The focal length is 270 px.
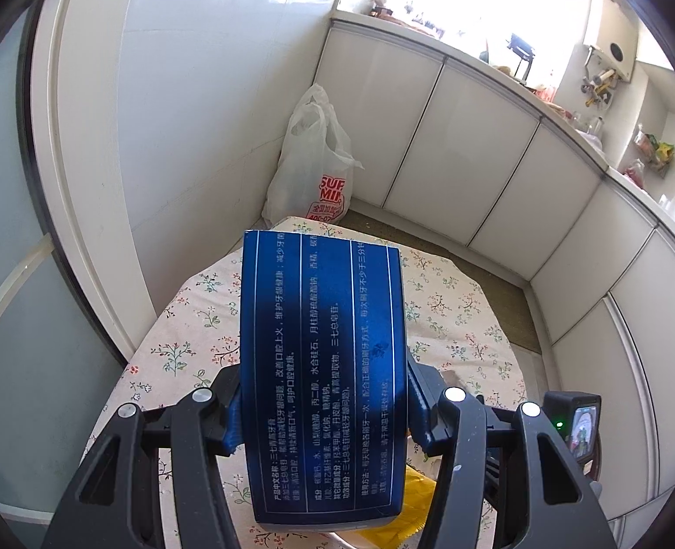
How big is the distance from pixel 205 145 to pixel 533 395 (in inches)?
47.29

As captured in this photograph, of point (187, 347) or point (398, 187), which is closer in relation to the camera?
point (187, 347)

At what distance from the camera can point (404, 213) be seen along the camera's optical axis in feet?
3.42

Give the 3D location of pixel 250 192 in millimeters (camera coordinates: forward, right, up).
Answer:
(737, -256, 240)

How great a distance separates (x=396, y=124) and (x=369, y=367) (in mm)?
934

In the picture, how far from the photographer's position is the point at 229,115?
17.95 inches

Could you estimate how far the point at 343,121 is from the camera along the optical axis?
33.38 inches

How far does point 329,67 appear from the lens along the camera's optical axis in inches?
28.40

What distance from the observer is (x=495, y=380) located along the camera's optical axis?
1.251 ft

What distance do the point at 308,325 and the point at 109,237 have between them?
0.22 m

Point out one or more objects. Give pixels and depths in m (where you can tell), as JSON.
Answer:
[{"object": "floral-cloth table", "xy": [194, 337], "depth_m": 0.294}, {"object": "blue toothpaste box", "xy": [323, 359], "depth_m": 0.084}, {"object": "white plastic shopping bag", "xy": [310, 162], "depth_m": 0.762}, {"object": "yellow wrapper", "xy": [400, 525]}]

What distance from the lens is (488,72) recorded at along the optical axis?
59.1 cm

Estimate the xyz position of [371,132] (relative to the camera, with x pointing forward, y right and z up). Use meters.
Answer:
(0.854, 0.123, 0.501)

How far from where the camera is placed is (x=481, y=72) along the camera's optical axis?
0.61 m

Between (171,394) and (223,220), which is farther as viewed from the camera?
(223,220)

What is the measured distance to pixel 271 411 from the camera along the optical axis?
0.251ft

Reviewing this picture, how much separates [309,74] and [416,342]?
0.85 metres
